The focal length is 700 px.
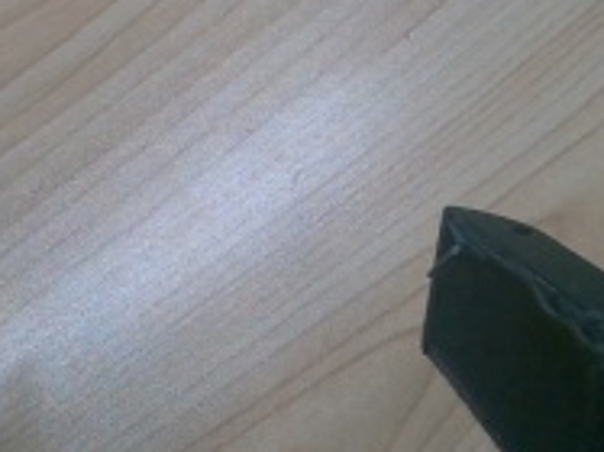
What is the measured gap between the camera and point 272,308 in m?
0.14

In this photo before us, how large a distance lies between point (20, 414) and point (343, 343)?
6.4cm

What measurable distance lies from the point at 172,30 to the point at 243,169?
0.130 feet

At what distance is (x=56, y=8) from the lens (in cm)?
16.0

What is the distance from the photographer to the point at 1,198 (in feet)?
0.45

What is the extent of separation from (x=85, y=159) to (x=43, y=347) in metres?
0.04

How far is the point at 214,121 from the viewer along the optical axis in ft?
0.52

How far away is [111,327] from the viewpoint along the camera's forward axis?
132 mm

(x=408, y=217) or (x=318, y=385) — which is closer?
(x=318, y=385)

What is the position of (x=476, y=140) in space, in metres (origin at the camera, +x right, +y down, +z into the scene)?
(0.038, -0.019, 0.171)

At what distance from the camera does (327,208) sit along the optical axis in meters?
0.15

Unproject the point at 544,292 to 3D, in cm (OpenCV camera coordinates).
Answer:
(2.7, 0.8, 8.7)

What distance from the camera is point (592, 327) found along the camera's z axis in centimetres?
8.1

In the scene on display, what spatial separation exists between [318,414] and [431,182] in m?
0.06

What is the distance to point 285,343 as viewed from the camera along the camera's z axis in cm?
13.9

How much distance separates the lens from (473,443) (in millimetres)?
140

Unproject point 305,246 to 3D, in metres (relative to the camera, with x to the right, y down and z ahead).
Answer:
(0.000, 0.004, 0.149)

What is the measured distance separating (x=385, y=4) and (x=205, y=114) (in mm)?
56

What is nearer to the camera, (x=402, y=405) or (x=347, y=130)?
(x=402, y=405)

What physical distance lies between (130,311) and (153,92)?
5.2 centimetres
